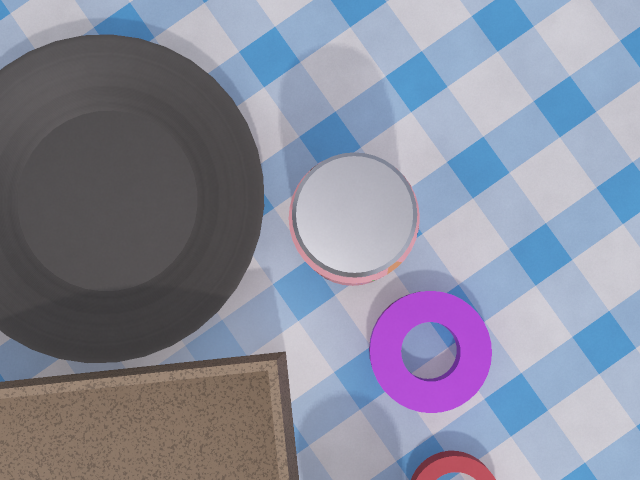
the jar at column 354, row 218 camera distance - 440 millimetres
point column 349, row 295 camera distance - 550 millimetres
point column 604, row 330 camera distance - 546 millimetres
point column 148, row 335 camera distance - 534 millimetres
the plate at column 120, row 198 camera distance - 553 millimetres
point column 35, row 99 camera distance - 549 millimetres
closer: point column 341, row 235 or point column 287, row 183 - point column 341, row 235
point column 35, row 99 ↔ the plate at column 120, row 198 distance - 72 millimetres
